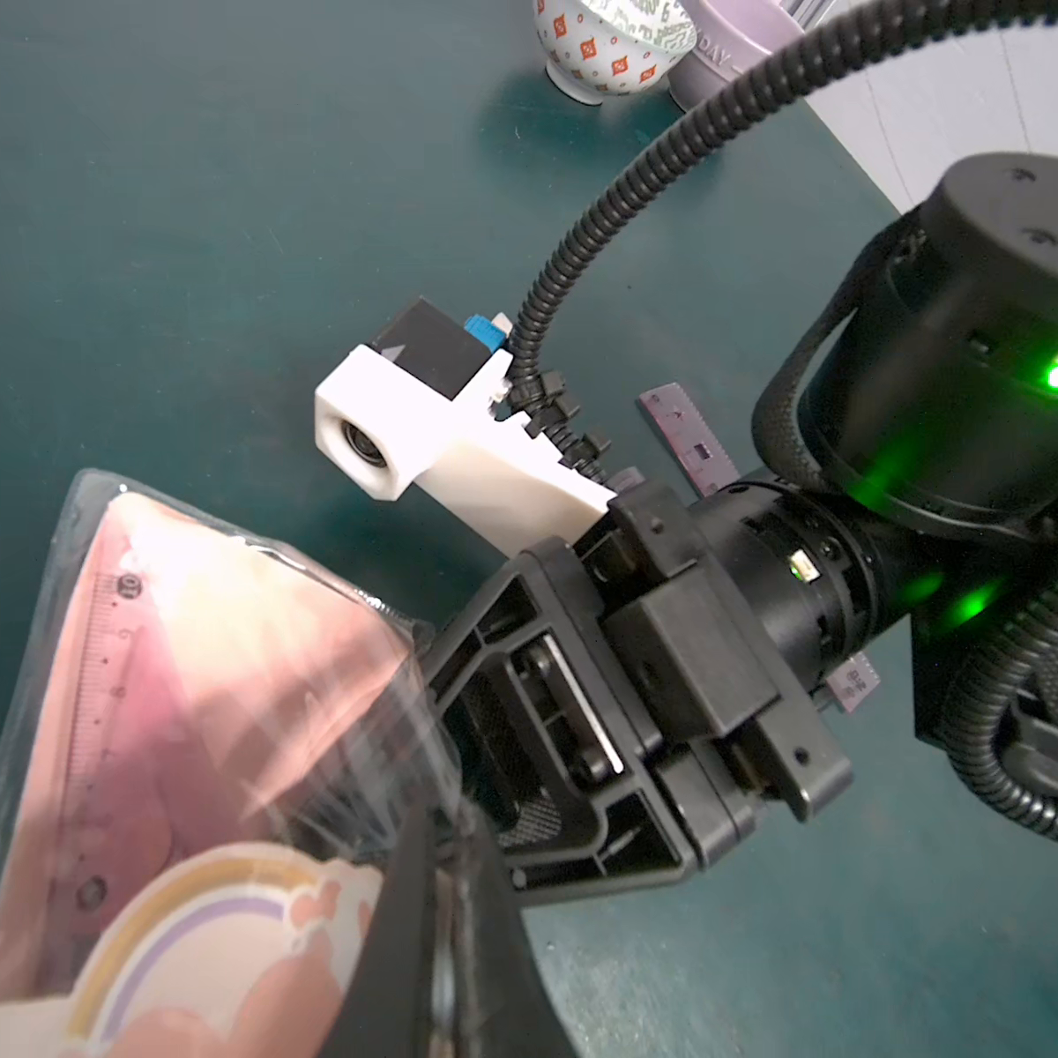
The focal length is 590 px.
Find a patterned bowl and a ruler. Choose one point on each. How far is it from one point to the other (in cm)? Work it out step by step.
Patterned bowl: at (614, 46), depth ≈ 36.6 cm
Ruler: at (666, 406), depth ≈ 29.8 cm
Offset in the image plane ≈ 22.1 cm
Depth offset = 36.6 - 29.8 = 6.8 cm
Distance = √(offset in the image plane² + depth offset²) = √(22.1² + 6.8²) = 23.1 cm
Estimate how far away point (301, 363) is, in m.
0.229
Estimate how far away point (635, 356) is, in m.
0.308
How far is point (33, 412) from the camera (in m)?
0.185
